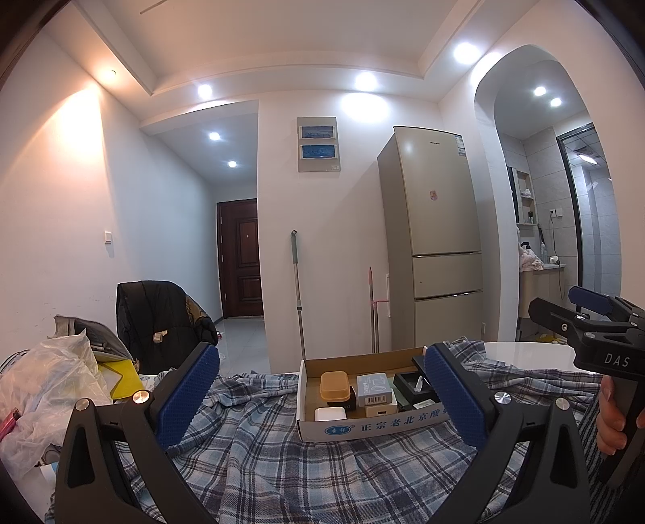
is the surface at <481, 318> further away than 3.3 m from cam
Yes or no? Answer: no
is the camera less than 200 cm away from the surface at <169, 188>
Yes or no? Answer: no
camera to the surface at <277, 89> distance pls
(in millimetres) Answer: 1717 mm
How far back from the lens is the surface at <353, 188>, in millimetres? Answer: 1806 mm
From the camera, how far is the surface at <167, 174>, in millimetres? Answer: 2398 mm
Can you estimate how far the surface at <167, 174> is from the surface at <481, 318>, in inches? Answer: 135.3 in
